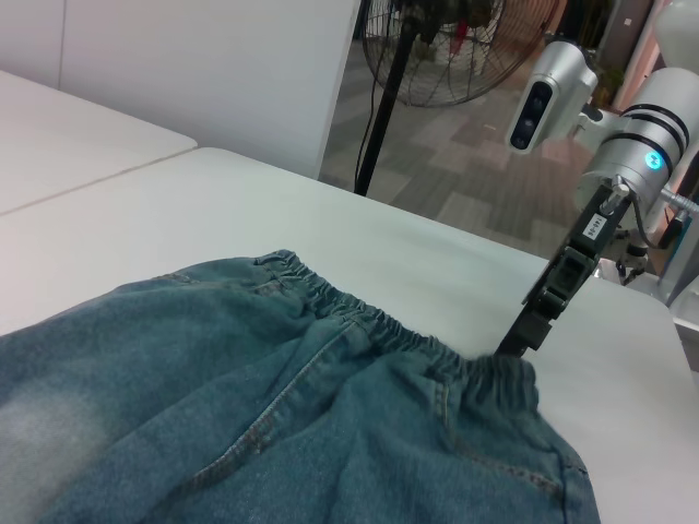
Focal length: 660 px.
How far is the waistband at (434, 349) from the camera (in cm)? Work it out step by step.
Real size ≈ 20.6 cm
Edge pixels: (270, 273), (538, 398)
Size in pixels = √((538 − 270)² + (398 − 273)²) = 296 px
Depth = focal length × real size / size in pixels = 660 × 20.6 / 296 = 45.9 cm
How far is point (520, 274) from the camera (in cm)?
70.2
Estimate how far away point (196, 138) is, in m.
0.903
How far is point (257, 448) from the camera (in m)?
0.332
